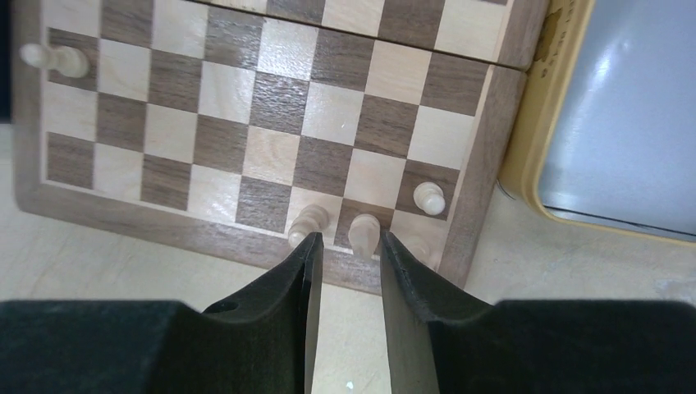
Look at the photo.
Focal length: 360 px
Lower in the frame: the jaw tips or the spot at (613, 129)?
In the frame, the jaw tips appear lower than the spot at (613, 129).

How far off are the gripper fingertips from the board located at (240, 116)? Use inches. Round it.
Around 4 inches, I'd say.

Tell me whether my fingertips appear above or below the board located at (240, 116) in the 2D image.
In the 2D image, the fingertips are below the board located at (240, 116).

